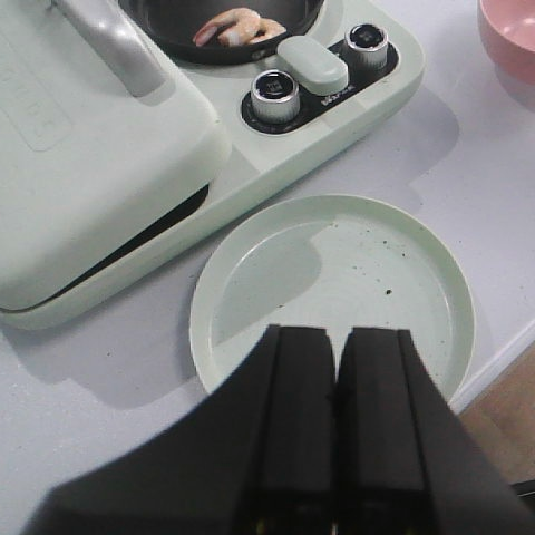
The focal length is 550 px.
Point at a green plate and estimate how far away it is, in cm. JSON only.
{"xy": [334, 262], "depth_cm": 39.4}
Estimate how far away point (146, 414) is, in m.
0.341
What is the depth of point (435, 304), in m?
0.377
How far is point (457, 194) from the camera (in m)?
0.433
